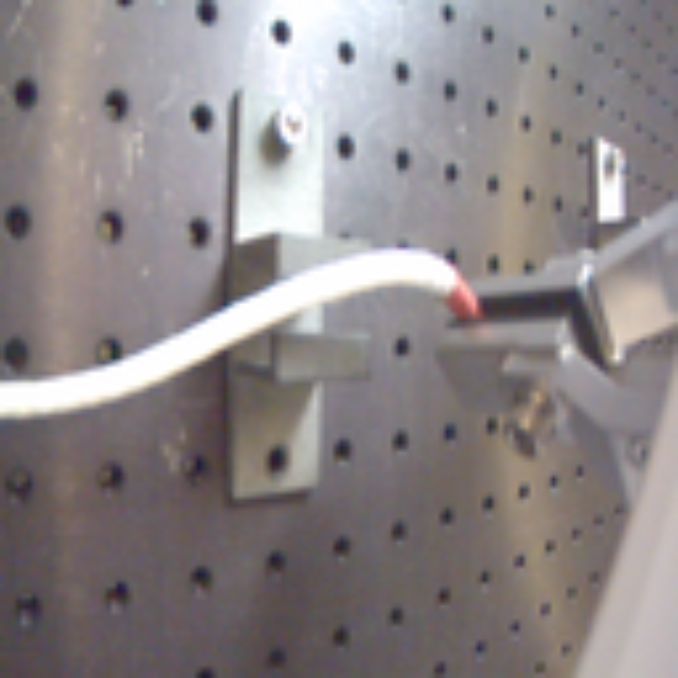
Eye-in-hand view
<question>Tell me if the surface at [489, 177] is farther away than the grey bracket @ [309, 256]. (Y/N)
Answer NOT_FOUND if you can't see it.</question>
<answer>Y</answer>
<question>How far does the surface at [654, 66] lie from the point of view of this shot?</question>
<answer>~31.8 cm</answer>
